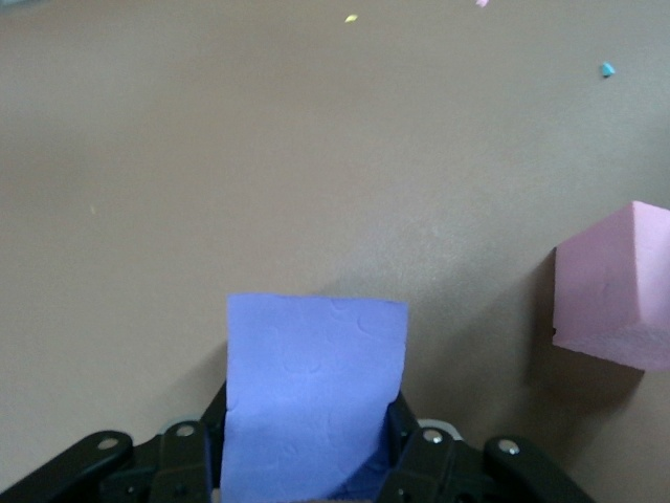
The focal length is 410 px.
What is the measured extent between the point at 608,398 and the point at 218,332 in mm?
214

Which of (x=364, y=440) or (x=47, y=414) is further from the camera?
(x=47, y=414)

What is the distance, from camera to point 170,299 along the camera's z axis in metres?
0.20

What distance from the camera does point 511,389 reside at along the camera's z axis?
0.705 ft

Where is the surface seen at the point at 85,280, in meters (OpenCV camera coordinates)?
(-0.124, 0.012, 0.198)

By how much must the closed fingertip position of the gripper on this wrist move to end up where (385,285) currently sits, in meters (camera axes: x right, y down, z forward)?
(0.036, -0.046, 0.059)

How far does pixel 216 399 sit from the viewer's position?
0.450 feet

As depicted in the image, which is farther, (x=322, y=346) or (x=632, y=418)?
(x=632, y=418)

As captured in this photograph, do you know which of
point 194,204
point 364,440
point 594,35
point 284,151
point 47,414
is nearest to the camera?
point 364,440

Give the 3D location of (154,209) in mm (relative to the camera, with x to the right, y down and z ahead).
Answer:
(-98, -25, 216)

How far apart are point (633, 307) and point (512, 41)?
224 millimetres

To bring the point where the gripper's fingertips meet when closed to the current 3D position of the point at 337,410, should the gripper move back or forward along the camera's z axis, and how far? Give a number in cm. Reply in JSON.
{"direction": "back", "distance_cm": 3.6}

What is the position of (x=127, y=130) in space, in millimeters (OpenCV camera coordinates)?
(-119, -71, 228)

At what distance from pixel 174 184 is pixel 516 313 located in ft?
0.67

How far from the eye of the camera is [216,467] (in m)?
0.13

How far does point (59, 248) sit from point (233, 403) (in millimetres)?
142

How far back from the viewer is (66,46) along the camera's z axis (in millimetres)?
240

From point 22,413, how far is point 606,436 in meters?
0.28

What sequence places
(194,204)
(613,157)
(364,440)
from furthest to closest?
1. (613,157)
2. (194,204)
3. (364,440)

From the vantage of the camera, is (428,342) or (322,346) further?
(428,342)

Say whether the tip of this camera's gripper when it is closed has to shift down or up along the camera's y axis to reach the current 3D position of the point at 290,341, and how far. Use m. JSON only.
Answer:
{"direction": "up", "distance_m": 0.035}

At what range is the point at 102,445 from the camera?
106 millimetres

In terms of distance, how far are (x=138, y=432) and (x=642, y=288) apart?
23.4 centimetres

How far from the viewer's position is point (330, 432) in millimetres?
126

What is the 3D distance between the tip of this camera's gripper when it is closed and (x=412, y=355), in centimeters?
7.0

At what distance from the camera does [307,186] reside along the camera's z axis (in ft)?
0.77

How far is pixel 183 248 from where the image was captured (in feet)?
0.69
